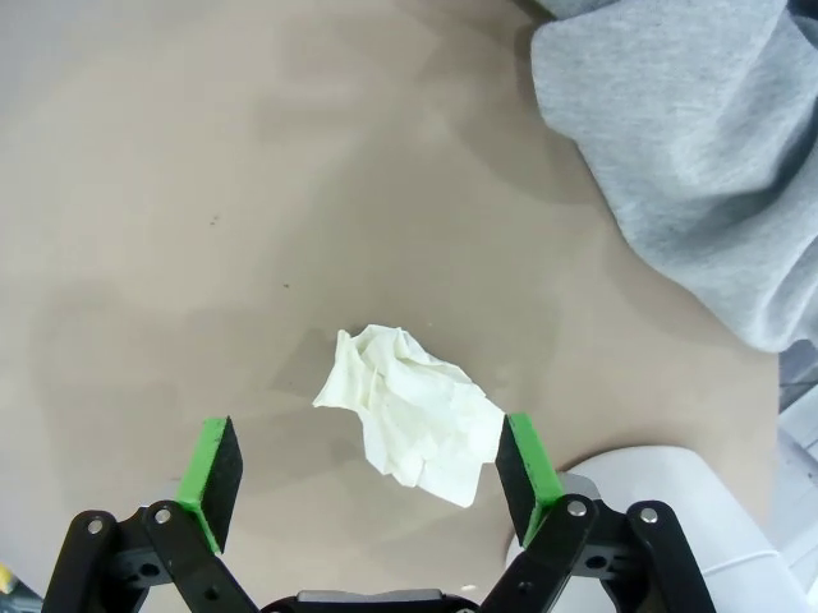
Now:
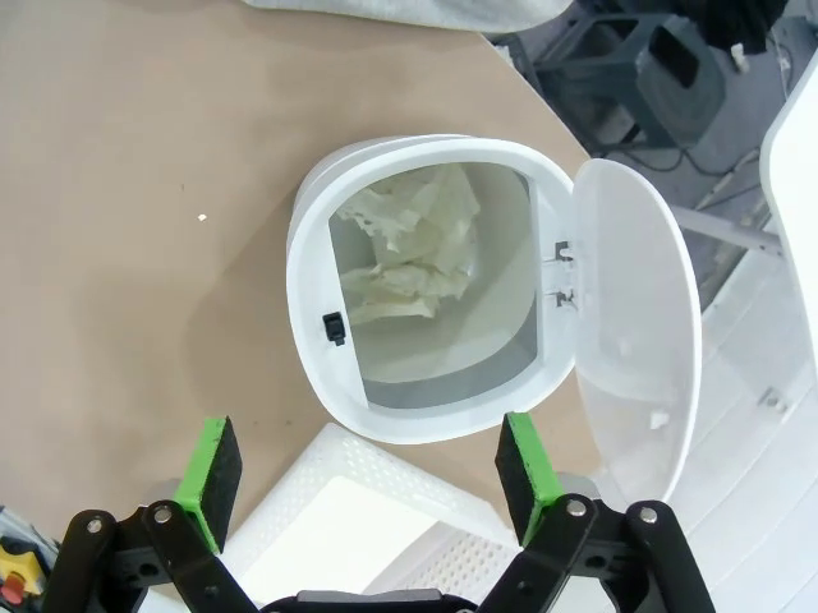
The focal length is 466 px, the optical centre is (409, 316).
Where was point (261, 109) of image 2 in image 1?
[570, 384]
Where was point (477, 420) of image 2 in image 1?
out of view
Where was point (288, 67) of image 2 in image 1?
[623, 344]
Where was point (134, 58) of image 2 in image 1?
[436, 236]
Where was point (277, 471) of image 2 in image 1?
out of view
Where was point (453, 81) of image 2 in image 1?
[738, 397]
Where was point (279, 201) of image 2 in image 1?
hidden
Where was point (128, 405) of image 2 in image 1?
hidden
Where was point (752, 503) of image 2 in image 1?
out of view
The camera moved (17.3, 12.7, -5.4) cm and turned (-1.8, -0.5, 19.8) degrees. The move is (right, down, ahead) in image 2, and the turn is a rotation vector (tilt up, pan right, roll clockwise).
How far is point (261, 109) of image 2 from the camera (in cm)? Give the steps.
In image 1: (570, 384)
Lens distortion: too large to triangulate
Estimated depth ~ 26.0 cm
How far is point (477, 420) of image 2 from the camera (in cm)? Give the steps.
In image 1: out of view, so can't triangulate
Estimated depth ~ 21.8 cm
